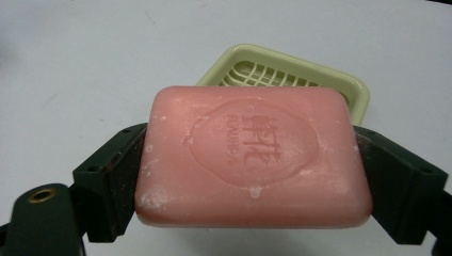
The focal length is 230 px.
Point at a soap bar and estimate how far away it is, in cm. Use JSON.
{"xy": [252, 164], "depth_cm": 7.3}
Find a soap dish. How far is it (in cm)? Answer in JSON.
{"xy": [249, 66], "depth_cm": 21.6}
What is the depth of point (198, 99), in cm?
8.6
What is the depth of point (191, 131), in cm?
8.0
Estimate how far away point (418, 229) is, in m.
0.067
